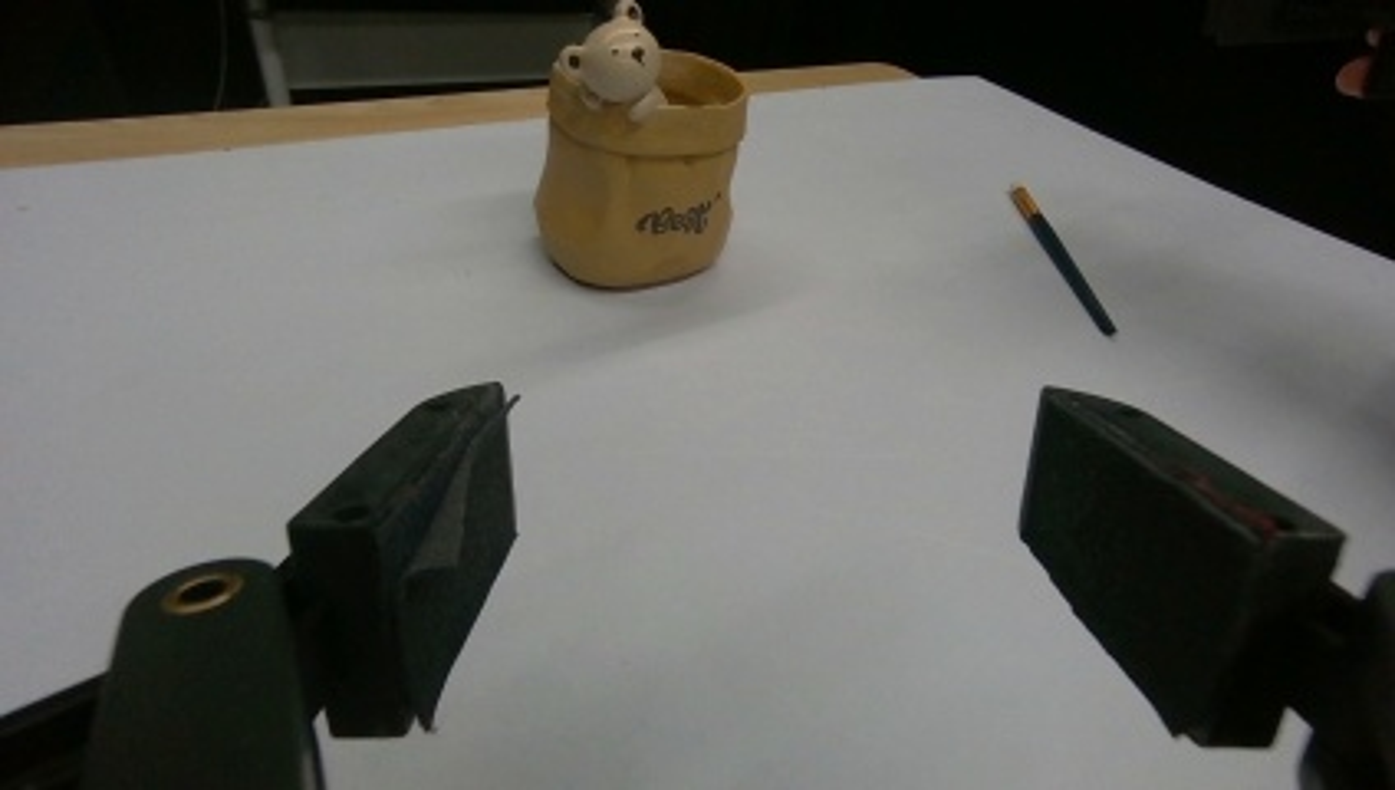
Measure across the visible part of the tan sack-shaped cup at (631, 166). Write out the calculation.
True size ≈ 7.5 cm
Edges: (547, 156), (733, 180)
Size in the image = √((733 − 547)² + (180 − 156)²) = 188 px
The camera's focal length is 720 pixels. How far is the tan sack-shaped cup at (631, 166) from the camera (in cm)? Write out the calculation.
Distance from the camera = focal length × true size ÷ size in the image = 720 × 7.5 ÷ 188 = 28.7 cm
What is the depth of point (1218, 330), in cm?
35.7
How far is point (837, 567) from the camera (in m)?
0.212
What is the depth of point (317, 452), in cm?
21.4
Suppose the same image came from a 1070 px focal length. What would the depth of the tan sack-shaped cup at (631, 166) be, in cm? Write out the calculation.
Distance from the camera = focal length × true size ÷ size in the image = 1070 × 7.5 ÷ 188 = 42.7 cm
